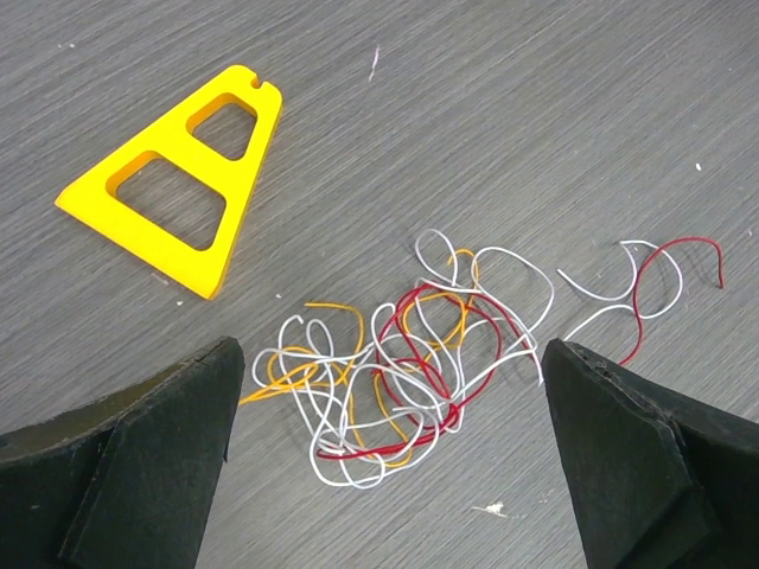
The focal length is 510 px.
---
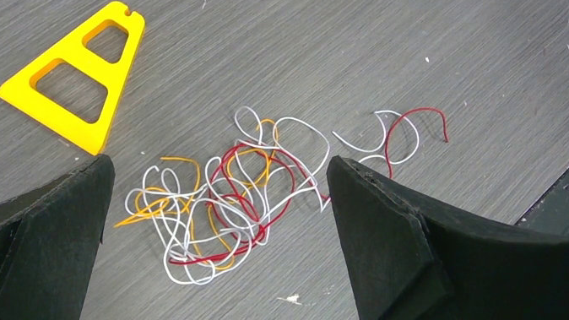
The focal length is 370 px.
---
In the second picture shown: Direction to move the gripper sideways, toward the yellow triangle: left.
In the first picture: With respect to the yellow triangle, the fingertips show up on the right side of the frame.
